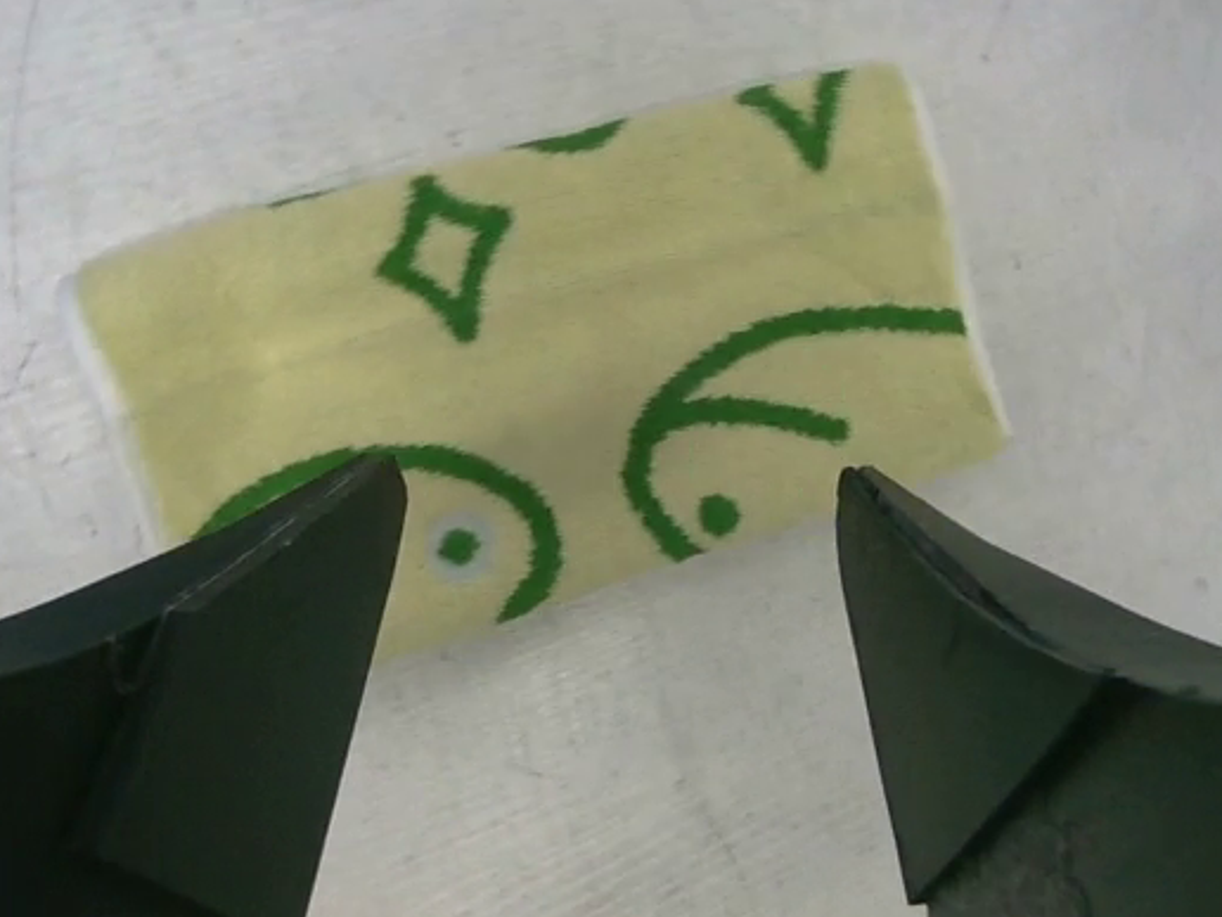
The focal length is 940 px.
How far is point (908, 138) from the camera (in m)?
0.29
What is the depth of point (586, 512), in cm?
27.4
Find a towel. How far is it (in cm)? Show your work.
Position in the image: (621, 340)
Edges: (139, 479), (958, 261)
Apparent size = sqrt((958 - 139)^2 + (479 - 261)^2) = 848 px
True size: about 25.2 cm
Distance from the camera = focal length * true size / apparent size = 940 * 25.2 / 848 = 27.9 cm
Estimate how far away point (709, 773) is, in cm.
29.0
